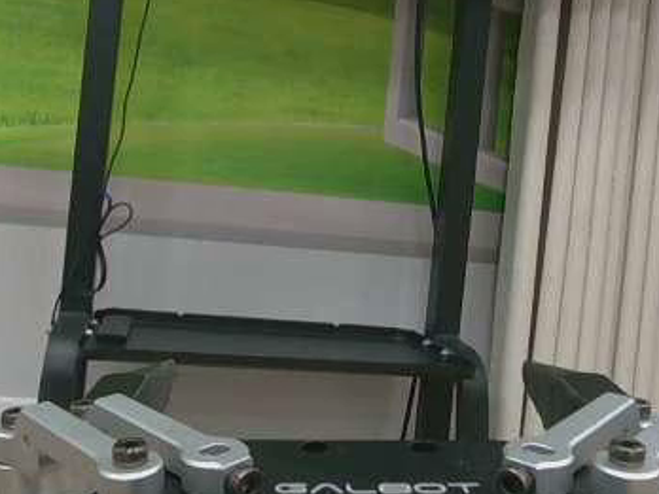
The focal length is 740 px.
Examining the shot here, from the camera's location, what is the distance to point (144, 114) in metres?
1.094

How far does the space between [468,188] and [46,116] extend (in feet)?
2.052

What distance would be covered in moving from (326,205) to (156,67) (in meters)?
0.333

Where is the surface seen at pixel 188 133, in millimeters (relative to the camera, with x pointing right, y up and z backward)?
(-213, 172, -1108)

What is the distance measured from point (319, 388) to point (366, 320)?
130 mm

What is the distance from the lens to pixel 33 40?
41.54 inches

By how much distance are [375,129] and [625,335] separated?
1.591 ft

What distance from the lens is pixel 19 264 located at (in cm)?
108.2

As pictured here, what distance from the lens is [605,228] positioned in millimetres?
1084

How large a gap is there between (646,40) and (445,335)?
52.7 centimetres

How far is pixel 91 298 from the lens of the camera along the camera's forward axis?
969mm

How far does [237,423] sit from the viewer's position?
1155 mm

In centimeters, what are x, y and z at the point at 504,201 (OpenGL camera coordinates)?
(28.4, 7.5, -120.7)

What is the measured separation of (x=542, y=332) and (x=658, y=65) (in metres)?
0.429

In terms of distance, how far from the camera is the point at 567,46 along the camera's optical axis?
1074 mm

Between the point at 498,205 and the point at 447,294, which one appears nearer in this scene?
the point at 447,294

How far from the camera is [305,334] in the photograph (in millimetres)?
1049

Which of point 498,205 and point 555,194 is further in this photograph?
point 498,205

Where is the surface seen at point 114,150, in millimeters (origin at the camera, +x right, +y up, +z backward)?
(-320, 144, -1089)

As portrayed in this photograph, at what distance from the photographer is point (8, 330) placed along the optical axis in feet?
3.567
